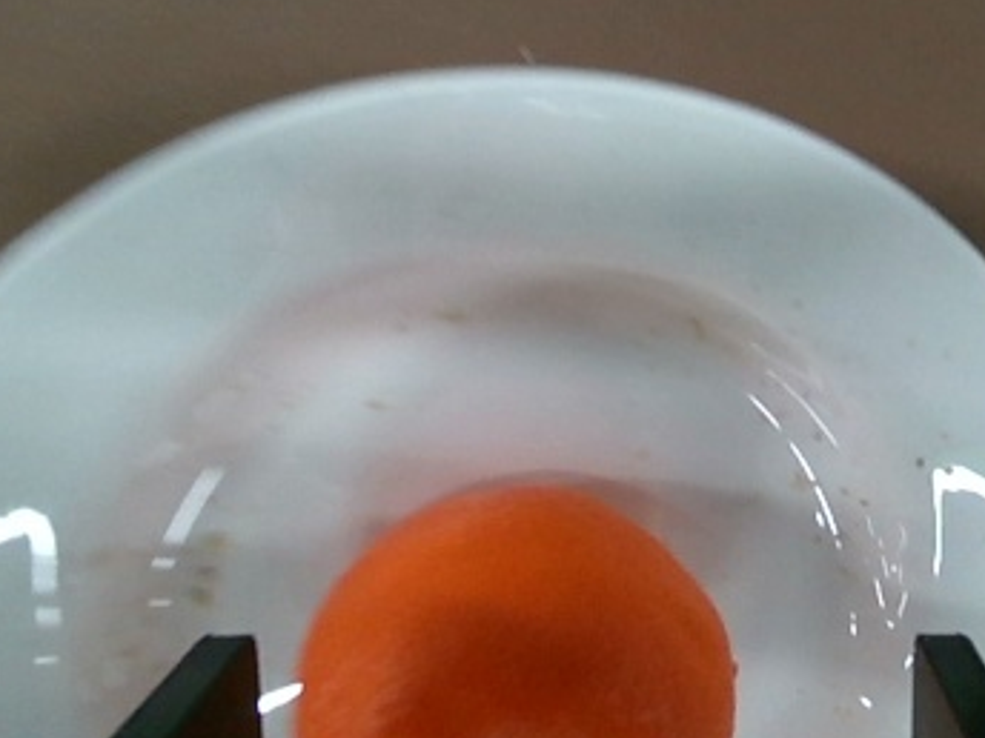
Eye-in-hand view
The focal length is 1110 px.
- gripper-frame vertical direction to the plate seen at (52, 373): up
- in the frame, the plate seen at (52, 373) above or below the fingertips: above
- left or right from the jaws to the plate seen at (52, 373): left
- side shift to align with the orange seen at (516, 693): left by 11mm
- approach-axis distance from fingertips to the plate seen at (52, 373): 23mm
